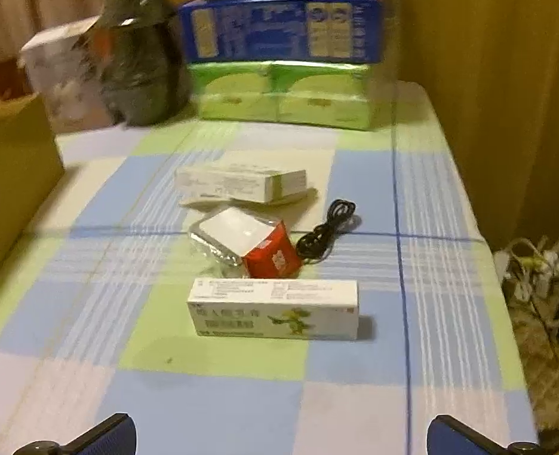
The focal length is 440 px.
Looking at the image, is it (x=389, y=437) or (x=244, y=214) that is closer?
(x=389, y=437)

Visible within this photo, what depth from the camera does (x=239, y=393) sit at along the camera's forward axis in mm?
298

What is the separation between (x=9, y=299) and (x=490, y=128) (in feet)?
2.760

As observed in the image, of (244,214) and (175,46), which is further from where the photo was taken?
(175,46)

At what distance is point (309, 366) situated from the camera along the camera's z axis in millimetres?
313

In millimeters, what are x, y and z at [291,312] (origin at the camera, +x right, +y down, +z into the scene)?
(9, 62, 320)

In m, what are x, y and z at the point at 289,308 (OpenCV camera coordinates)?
(0.007, 0.058, 0.318)

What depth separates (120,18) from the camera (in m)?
0.569

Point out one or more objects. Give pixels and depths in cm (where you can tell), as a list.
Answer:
- dark wrapped jar (140, 47): 61.2 cm
- small red box (275, 257): 36.9 cm
- flat white box (242, 183): 42.7 cm
- checked tablecloth (224, 406): 29.1 cm
- white card (224, 232): 39.6 cm
- coiled black cable (325, 232)

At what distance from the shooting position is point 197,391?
30.2cm

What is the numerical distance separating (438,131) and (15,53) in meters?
1.718

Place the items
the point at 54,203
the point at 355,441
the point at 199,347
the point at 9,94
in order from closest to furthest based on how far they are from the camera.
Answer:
the point at 355,441
the point at 199,347
the point at 54,203
the point at 9,94

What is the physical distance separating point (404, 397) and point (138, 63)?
58.2 cm

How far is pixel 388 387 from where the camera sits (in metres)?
0.293

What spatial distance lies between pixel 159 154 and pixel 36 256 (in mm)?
228

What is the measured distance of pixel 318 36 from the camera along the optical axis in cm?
55.2

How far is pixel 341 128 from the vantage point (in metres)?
0.618

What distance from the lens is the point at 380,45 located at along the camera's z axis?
0.540 meters
